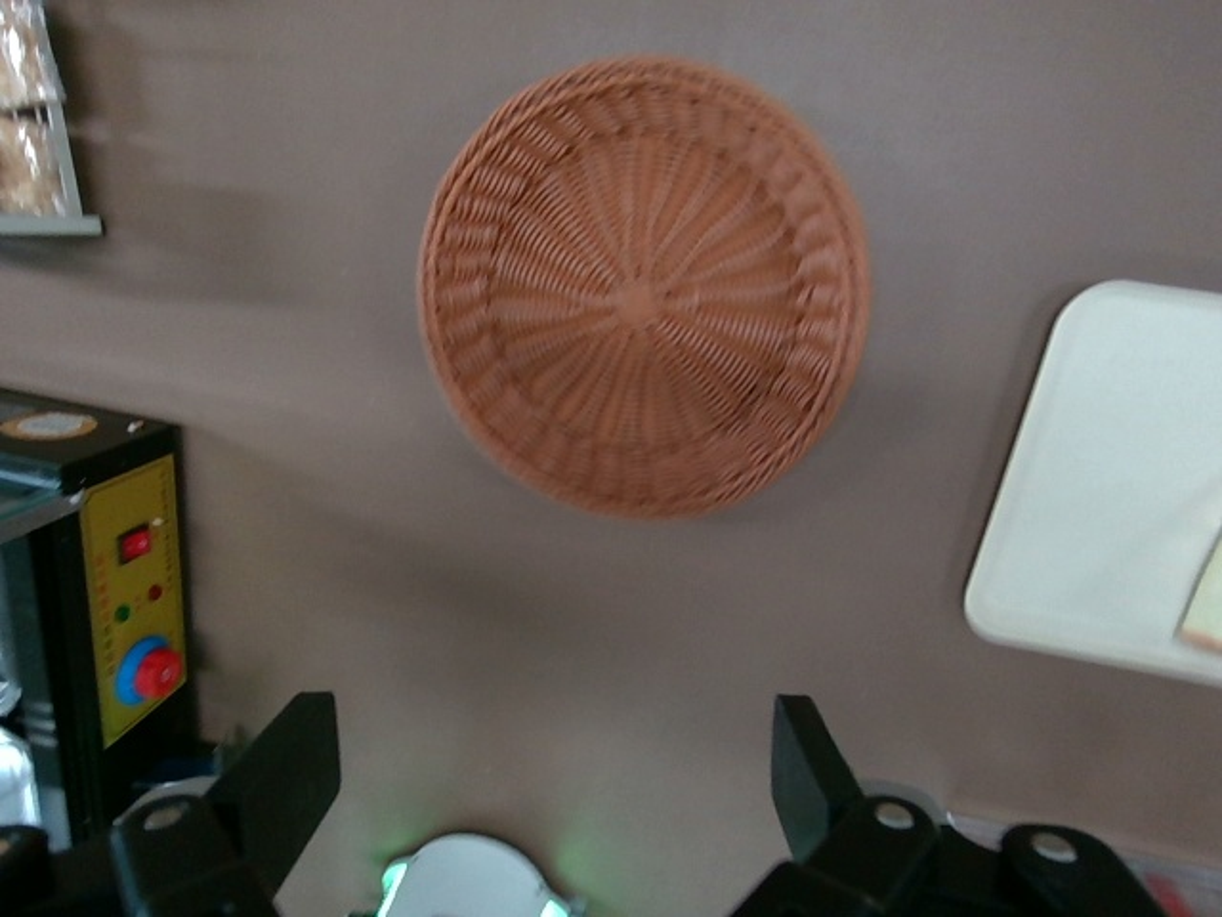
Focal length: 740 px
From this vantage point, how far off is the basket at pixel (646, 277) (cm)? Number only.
51.5
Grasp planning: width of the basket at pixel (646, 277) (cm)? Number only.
28.9
